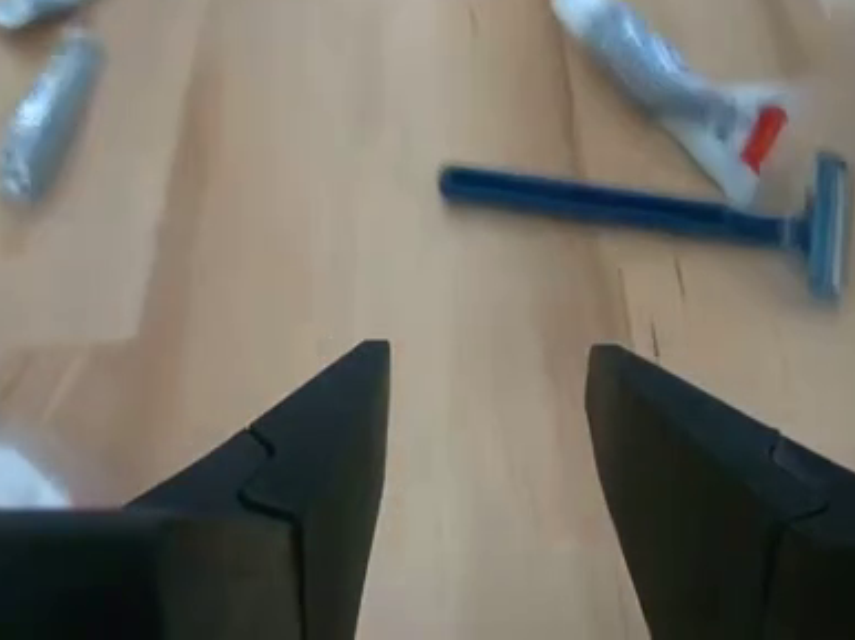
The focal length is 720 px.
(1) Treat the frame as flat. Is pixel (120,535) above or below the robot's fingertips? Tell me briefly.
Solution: Pixel (120,535) appears below the robot's fingertips in the frame.
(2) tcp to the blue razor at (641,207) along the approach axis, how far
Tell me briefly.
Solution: Estimated 10.7 cm.
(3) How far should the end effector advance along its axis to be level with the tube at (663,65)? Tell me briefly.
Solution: About 12.7 cm, forward only.
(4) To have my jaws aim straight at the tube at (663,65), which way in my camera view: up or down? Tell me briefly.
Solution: Go up.
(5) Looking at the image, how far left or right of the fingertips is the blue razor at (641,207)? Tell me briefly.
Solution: 5.0 cm to the right, more or less.
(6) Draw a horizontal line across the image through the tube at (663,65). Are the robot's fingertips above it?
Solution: No.
